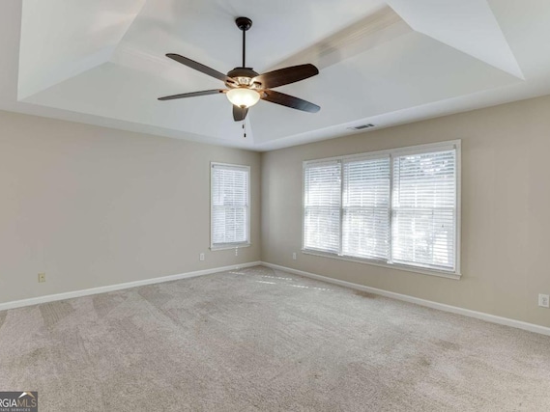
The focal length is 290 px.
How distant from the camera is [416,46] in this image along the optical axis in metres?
2.73

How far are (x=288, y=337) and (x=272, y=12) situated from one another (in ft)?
10.1

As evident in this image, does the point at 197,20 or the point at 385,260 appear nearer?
the point at 197,20

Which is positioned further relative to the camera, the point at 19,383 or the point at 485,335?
the point at 485,335

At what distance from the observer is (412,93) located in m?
3.24

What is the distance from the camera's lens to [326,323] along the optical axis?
3.33 metres

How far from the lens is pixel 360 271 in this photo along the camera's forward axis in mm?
4652

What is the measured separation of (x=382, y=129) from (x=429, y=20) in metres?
2.14

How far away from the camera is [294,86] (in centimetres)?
375

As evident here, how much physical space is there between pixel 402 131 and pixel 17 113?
5.17m

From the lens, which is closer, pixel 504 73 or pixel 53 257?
pixel 504 73

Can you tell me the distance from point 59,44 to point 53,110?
1315mm

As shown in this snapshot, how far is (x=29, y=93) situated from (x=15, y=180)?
3.97 feet

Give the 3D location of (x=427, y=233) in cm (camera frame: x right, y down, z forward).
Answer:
(206, 38, 385)

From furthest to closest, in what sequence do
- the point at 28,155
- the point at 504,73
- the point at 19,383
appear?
1. the point at 28,155
2. the point at 504,73
3. the point at 19,383

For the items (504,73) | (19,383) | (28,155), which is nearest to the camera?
(19,383)

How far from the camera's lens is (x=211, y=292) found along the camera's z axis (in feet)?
14.6

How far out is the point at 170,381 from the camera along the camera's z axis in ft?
7.46

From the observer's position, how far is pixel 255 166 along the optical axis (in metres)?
6.39

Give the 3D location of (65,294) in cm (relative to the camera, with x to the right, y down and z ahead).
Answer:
(-293, 125, 420)

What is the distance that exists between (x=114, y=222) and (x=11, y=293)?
1.46m

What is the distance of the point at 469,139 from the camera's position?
351 cm

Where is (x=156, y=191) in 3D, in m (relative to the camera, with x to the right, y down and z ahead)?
(-2.01, -0.25, 5.03)
